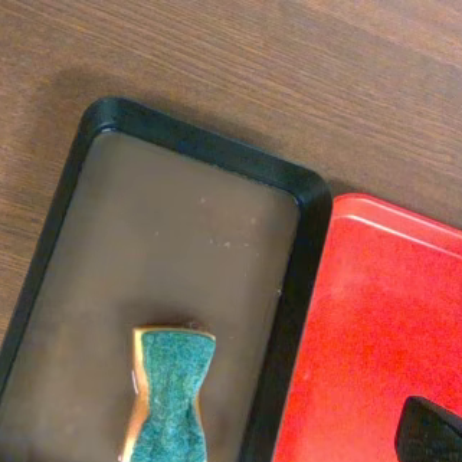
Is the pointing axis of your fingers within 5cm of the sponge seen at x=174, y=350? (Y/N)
N.
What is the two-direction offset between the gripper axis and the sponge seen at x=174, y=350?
Right: 0.2cm, down: 11.7cm.
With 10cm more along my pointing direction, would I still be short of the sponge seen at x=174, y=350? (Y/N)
Y.
